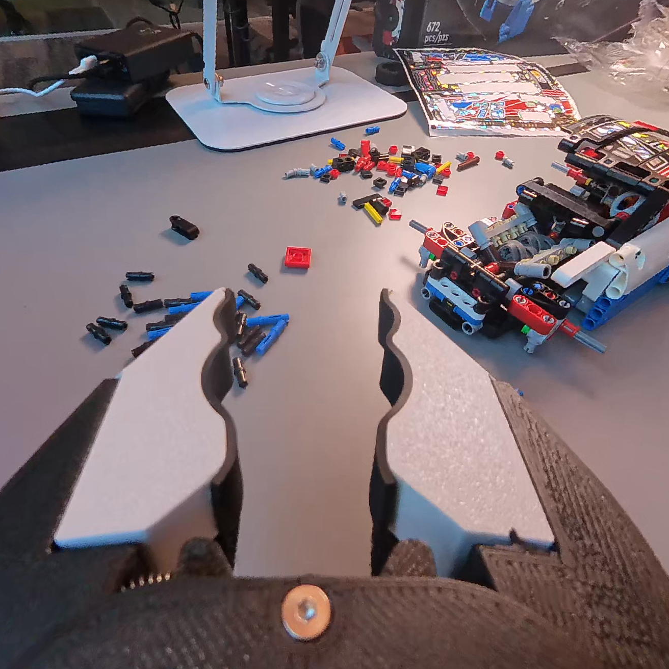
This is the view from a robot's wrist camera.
Give the 3D distance separating the sticker sheet at [492, 91] and the grey worktop at [31, 245]. Spell it out. -> forty-six centimetres
Which has the lower depth value, the partly built lego car at [603, 250] or the lone black connector at [184, 227]? -> the partly built lego car
Estimate the distance between the camera and the spot at [481, 196]. Spell it out. -> thirty-four centimetres
Say whether the red square plate at [298, 257] is located less than 60 centimetres from the camera that shot this. -> yes
I want to know how far the spot at [197, 130] is from the camera. Spell it out. -> thirty-seven centimetres
